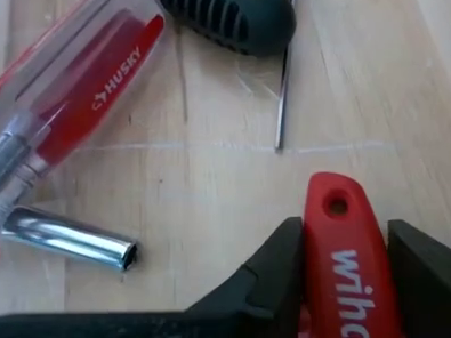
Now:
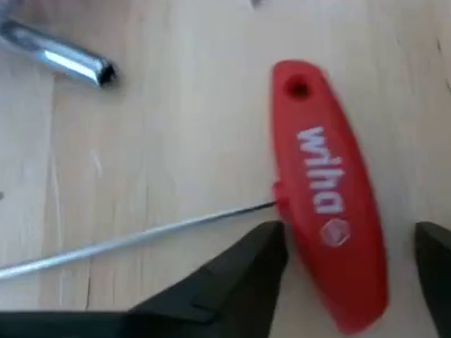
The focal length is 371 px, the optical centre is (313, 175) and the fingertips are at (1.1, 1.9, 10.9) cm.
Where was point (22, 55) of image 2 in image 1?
[29, 245]
